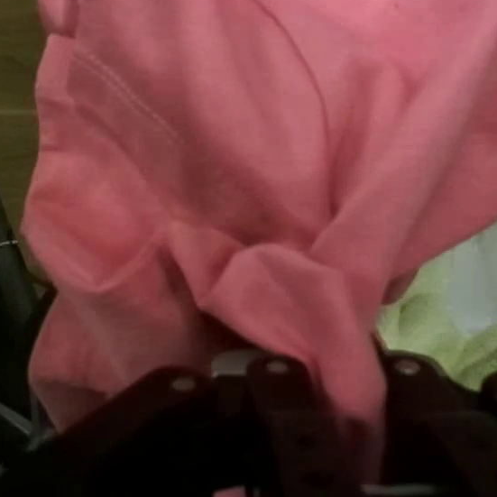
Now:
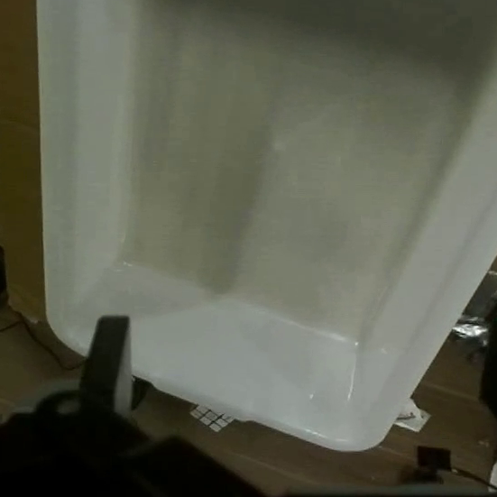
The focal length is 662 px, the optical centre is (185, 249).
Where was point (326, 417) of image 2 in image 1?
[462, 309]
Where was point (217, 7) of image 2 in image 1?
out of view
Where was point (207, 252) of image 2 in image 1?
hidden
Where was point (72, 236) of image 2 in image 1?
hidden
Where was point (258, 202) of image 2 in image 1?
hidden
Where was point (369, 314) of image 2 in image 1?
hidden
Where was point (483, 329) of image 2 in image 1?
out of view
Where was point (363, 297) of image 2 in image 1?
hidden
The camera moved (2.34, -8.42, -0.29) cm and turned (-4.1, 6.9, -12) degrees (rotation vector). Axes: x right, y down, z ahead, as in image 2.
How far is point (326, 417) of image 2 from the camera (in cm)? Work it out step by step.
Match in image 1: (462, 309)
Lens distortion: small
Without the rotation = (462, 309) rotated by (4.1, -6.9, 12) degrees = (359, 306)
Shift in y = 306 - 417 = -111 px
Pixels from centre = 306 - 249 = 57 px
Depth = (focal length * move down - pixels from centre * move ahead) / shift = (662 * (-8.42) - 57 * (-0.29)) / (-111) = (-5574.04 - (-16.53)) / (-111) = -5557.51 / (-111) = 50.1 cm
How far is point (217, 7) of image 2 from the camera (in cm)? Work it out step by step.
Match in image 1: out of view, so can't triangulate
Depth ~ 41.8 cm
